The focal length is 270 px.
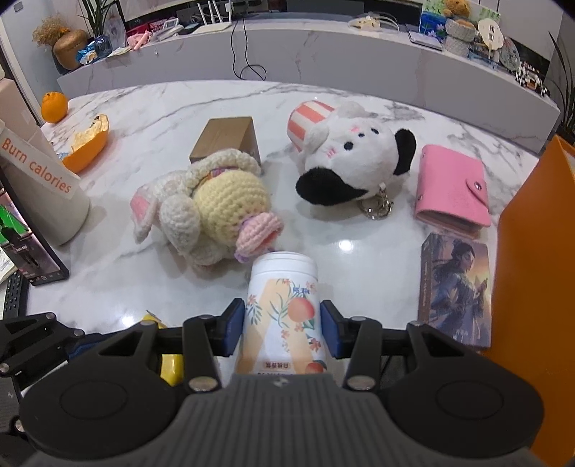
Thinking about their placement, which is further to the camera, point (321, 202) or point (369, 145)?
point (321, 202)

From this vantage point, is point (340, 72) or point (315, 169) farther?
point (340, 72)

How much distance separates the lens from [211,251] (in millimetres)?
178

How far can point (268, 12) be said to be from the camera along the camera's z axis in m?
1.02

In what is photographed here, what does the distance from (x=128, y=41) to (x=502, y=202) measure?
1.87 m

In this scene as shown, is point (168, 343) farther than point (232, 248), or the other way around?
point (232, 248)

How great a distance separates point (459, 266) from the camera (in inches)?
6.72

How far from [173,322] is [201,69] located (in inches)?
56.39

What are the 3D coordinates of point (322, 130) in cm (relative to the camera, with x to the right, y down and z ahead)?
(3.0, -8.8, 20.0)

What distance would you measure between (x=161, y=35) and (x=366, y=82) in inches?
45.56

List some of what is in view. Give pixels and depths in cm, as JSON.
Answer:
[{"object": "bunny", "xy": [215, 212], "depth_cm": 15.6}, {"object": "long counter", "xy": [323, 46], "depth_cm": 93.1}]

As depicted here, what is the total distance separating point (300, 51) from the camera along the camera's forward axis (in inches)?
38.55

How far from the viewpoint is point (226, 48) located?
3.407 feet

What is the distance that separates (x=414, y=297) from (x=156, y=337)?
178 mm

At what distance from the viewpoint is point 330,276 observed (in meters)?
0.20

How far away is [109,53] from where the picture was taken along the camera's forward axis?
1.20 m

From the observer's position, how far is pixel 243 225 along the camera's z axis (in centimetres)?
16.5

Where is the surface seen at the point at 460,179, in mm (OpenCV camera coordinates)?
(173, -61, 218)
